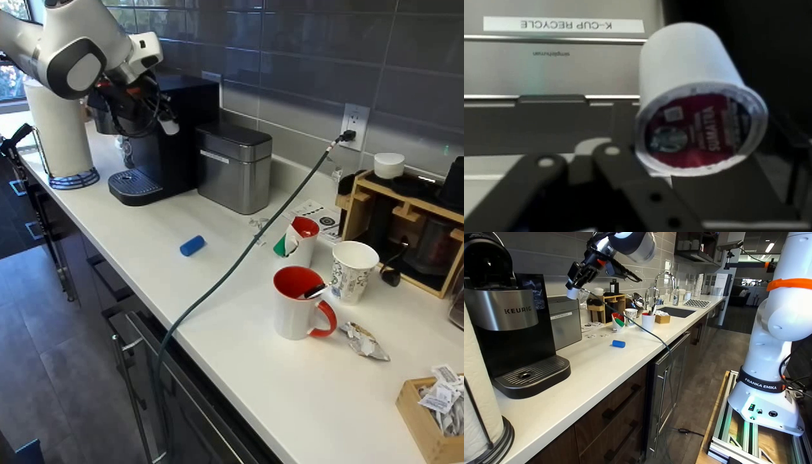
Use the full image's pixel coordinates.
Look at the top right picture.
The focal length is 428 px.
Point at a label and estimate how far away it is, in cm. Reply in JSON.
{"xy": [562, 25], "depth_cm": 31.8}
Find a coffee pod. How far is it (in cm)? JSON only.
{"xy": [699, 99], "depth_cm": 14.9}
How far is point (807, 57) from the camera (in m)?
0.240
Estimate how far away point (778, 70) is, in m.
0.263
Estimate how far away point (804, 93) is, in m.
0.240
